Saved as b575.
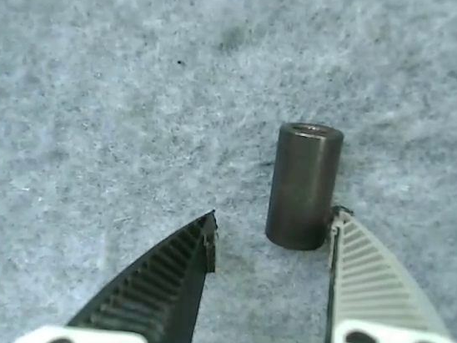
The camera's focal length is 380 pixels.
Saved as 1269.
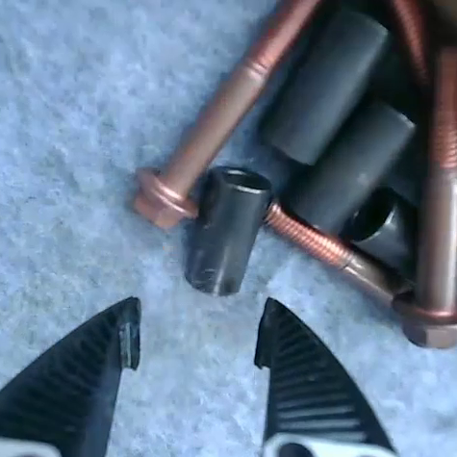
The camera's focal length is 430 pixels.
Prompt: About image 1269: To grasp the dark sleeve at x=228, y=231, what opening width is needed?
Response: 1.8 cm

